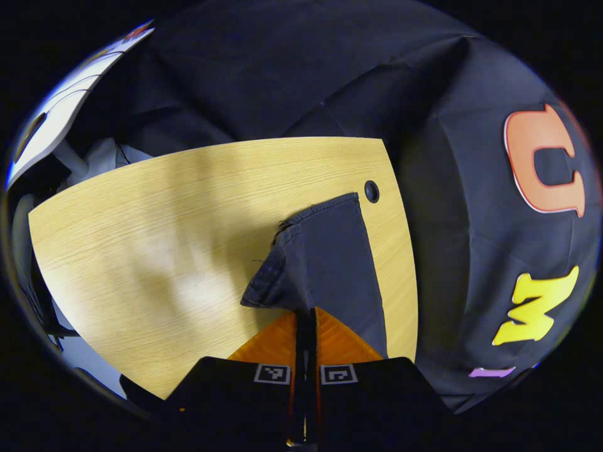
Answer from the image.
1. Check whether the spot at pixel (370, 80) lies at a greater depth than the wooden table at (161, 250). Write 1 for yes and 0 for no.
1
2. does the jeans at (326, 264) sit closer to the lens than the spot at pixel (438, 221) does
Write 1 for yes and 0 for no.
1
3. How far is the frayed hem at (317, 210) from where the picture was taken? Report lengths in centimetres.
30.9 cm
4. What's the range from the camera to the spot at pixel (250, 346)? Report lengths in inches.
3.5 in
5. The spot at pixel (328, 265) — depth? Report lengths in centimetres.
31.3 cm
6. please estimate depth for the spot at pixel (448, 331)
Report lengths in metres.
0.442 m
